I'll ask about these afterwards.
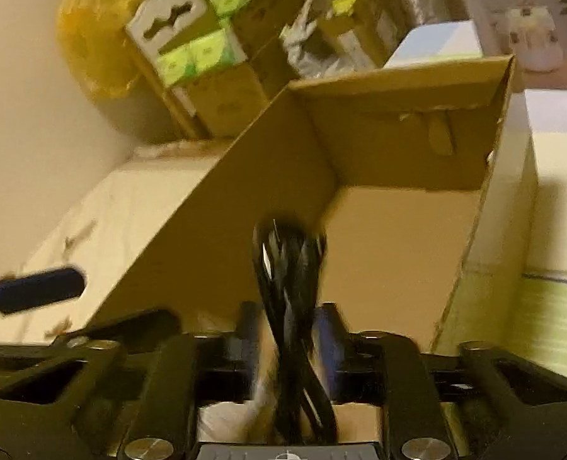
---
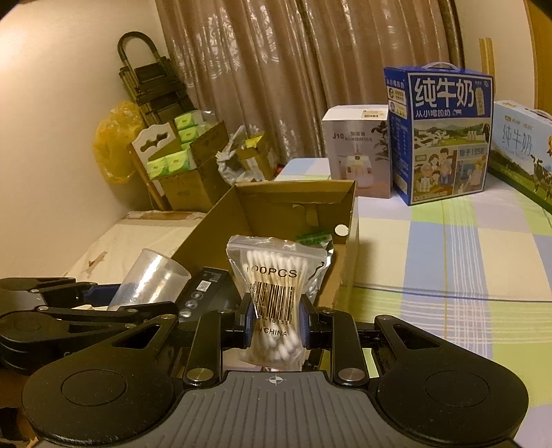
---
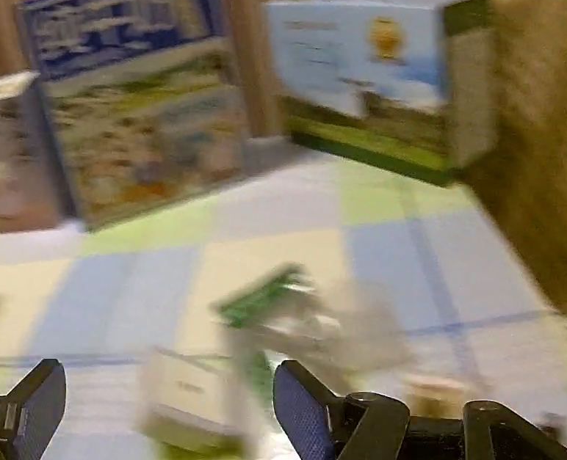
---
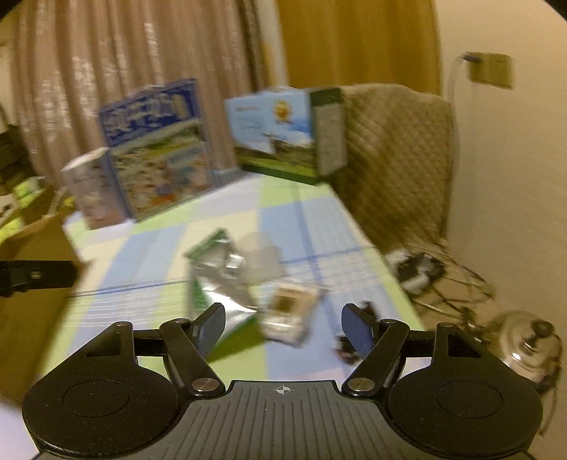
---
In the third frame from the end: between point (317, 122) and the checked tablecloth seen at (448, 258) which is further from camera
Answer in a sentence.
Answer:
That's point (317, 122).
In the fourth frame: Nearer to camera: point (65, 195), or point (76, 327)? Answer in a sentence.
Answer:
Point (76, 327) is nearer.
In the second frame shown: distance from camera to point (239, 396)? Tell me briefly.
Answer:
Approximately 5.0 cm.
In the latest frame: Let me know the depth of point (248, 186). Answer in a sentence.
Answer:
Its depth is about 61.1 cm.
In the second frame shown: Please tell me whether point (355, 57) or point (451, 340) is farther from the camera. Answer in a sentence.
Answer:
It would be point (355, 57).
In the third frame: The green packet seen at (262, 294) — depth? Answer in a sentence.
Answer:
I'd say 43.1 cm.
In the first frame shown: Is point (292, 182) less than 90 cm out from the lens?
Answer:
yep
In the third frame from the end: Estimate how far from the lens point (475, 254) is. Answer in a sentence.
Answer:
I'd estimate 34.8 cm.
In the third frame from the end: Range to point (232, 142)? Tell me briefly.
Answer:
Maybe 116.6 cm.
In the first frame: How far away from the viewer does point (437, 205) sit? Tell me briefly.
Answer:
About 40.5 cm.
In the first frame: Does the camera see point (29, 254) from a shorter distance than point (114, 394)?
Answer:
nope
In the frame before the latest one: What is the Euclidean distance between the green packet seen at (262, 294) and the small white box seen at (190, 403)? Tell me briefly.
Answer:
Approximately 12.6 cm.
